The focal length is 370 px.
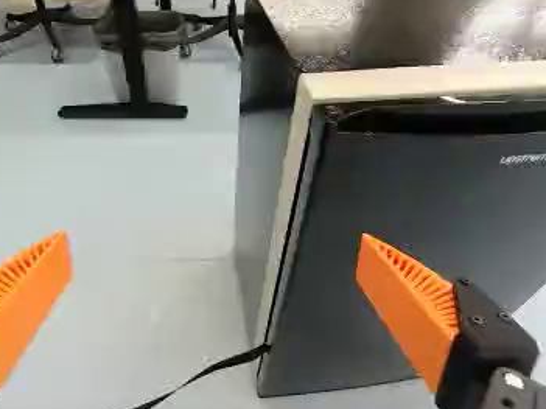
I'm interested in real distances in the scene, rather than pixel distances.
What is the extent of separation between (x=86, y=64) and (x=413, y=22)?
1.837 m

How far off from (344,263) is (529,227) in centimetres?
25.0

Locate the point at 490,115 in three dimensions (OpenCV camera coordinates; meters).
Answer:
(0.211, -0.088, 0.390)

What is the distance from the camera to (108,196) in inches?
48.59

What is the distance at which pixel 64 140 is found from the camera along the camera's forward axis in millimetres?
1400

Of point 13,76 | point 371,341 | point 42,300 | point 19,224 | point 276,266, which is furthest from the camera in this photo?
point 13,76

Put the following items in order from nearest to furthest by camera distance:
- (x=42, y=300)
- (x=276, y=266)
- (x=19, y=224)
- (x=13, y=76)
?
(x=42, y=300)
(x=276, y=266)
(x=19, y=224)
(x=13, y=76)

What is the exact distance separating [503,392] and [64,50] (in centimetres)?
236.5

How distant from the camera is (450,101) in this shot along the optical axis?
14.89 inches

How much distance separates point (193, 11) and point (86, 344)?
2.210 meters

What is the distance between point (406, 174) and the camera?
41.4cm

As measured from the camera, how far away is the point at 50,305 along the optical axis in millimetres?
156

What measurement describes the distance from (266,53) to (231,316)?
2.411ft

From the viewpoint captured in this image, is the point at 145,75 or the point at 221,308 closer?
the point at 221,308

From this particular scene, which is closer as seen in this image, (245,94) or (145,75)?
(245,94)

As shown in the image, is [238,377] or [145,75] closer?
[238,377]

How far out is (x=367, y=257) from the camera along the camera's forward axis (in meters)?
0.189

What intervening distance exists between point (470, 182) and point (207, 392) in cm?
75.3

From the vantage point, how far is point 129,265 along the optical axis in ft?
3.549

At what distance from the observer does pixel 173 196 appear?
1.268 meters

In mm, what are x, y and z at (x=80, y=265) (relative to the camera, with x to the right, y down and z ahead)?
(-574, 184, 1060)

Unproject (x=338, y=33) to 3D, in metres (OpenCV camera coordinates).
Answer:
(0.083, -0.218, 0.467)

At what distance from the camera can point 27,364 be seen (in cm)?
87.6
